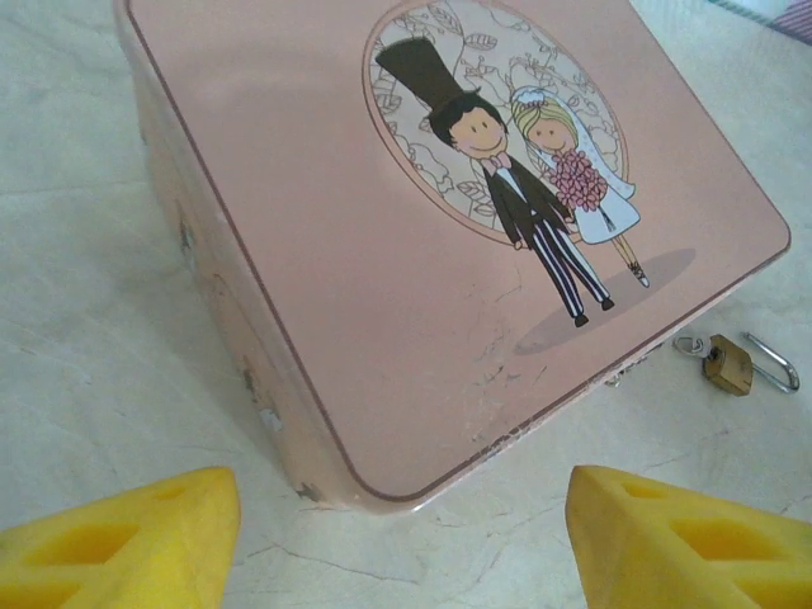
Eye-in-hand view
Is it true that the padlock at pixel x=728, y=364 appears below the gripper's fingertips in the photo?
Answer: No.
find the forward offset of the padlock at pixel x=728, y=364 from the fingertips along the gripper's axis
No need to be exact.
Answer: Roughly 0.18 m.
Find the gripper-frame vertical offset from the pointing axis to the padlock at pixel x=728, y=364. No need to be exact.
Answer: Move the gripper 0.09 m down.
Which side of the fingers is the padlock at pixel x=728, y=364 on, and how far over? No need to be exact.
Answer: Close to 0.20 m right.
